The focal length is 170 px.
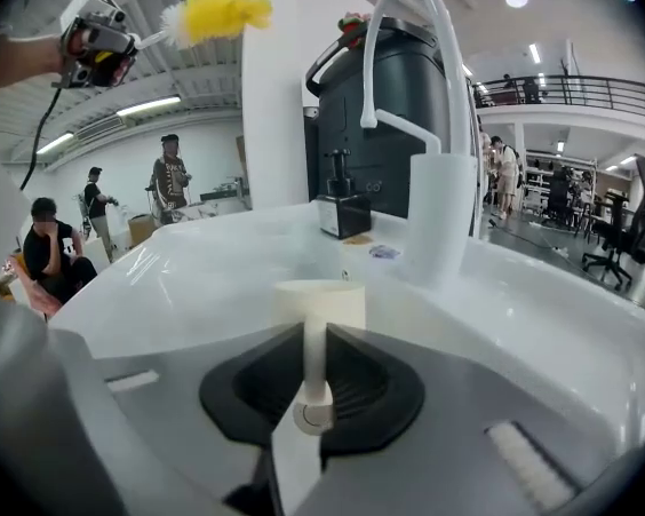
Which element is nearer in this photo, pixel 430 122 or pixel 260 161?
pixel 430 122

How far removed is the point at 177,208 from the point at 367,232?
994 millimetres

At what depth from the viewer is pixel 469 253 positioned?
0.548 feet

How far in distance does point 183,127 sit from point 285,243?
422.4 cm

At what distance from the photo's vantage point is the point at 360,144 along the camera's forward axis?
0.448m

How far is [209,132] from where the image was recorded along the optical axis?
8.605ft

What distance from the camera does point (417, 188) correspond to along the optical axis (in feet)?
0.424

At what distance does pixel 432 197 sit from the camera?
120 millimetres

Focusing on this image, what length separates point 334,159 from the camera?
24.6cm

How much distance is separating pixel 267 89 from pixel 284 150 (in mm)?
261

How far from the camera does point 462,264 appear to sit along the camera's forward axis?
6.73 inches

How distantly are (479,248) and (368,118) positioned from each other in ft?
0.870

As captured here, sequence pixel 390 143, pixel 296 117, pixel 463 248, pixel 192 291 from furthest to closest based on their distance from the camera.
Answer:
pixel 296 117 → pixel 390 143 → pixel 192 291 → pixel 463 248

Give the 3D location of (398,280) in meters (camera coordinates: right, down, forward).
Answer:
(0.078, 0.025, 0.171)

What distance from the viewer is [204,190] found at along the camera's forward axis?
118.01 inches

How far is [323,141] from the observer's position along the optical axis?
1.942 feet

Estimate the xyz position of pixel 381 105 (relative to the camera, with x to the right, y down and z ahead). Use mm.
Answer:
(162, -403, 348)

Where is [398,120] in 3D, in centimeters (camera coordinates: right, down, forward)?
(7.7, -13.5, 13.3)

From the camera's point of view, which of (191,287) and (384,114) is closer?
(384,114)

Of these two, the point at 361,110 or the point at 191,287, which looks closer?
the point at 191,287

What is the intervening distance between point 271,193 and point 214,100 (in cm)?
368.0

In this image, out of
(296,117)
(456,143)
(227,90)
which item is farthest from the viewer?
(227,90)

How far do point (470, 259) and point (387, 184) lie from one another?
1.085ft
